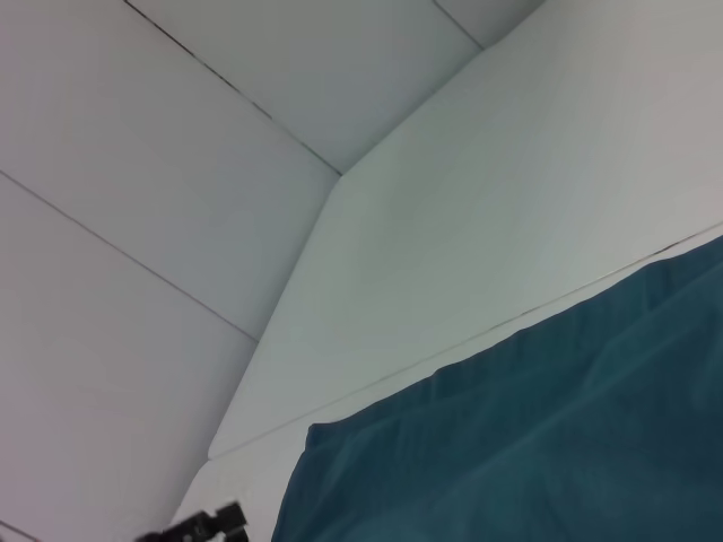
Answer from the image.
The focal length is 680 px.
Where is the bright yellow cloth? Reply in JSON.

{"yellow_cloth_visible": false, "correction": "The cloth is dark teal-blue, not yellow", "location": "lower right"}

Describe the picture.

A dark teal-blue cloth lies in front of plain white panelled surfaces with thin seams, and a blurry dark object shows at the bottom left edge.

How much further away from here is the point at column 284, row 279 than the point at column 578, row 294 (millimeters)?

Approx. 716 mm

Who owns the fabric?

The photo can't show who owns the fabric.

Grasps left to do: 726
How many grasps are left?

726 grasps

